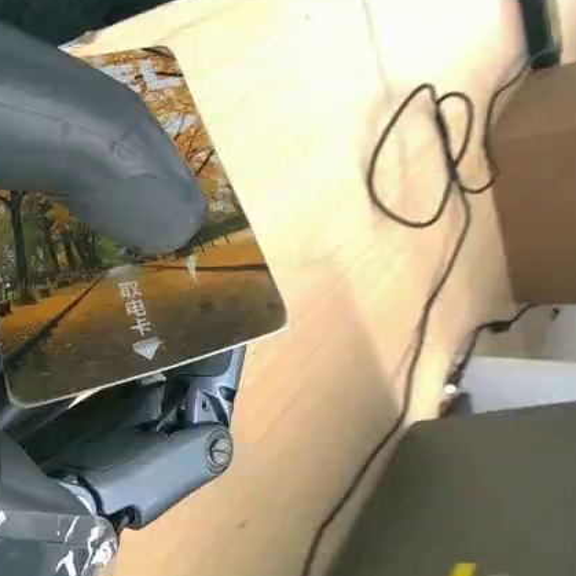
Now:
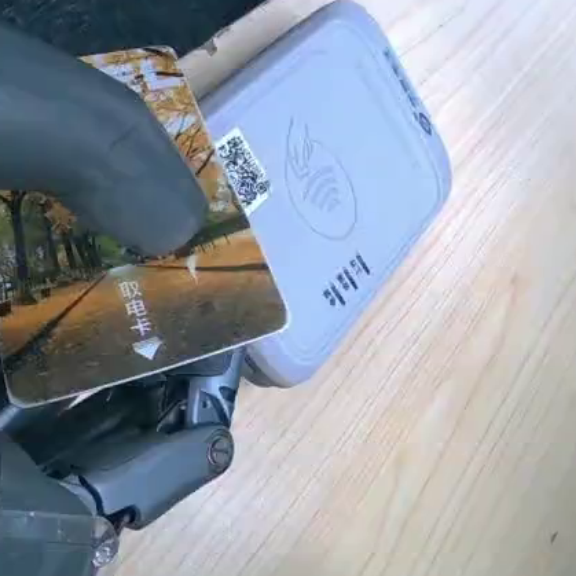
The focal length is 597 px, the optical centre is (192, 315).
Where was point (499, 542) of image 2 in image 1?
[193, 524]
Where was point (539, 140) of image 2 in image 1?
[283, 205]
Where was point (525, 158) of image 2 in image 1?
[268, 218]
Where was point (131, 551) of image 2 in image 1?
out of view
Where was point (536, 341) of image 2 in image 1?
[253, 367]
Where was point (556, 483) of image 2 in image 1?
[253, 481]
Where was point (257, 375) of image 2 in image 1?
out of view
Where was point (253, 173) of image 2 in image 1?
out of view
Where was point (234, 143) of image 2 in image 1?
out of view
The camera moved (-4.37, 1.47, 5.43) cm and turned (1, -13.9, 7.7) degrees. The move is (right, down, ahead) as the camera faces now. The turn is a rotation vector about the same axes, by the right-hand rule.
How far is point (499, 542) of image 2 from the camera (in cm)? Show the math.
In image 1: (193, 524)
Lens distortion: small
Without the rotation = (193, 524) rotated by (-1, 13.9, -7.7) degrees = (371, 532)
Disparity in x = 371 − 499 = -128 px
Pixels from centre = 371 − 192 = 179 px
Depth = (focal length × move right − pixels from centre × move ahead) / disparity = (597 × (-4.37) − 179 × 5.43) / (-128) = (-2608.89 − 971.97) / (-128) = -3580.86 / (-128) = 28.0 cm
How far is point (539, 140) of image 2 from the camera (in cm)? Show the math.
In image 1: (283, 205)
Lens distortion: small
Without the rotation = (283, 205) rotated by (-1, 13.9, -7.7) degrees = (423, 187)
Disparity in x = 423 − 539 = -116 px
Pixels from centre = 423 − 192 = 231 px
Depth = (focal length × move right − pixels from centre × move ahead) / disparity = (597 × (-4.37) − 231 × 5.43) / (-116) = (-2608.89 − 1254.33) / (-116) = -3863.22 / (-116) = 33.3 cm
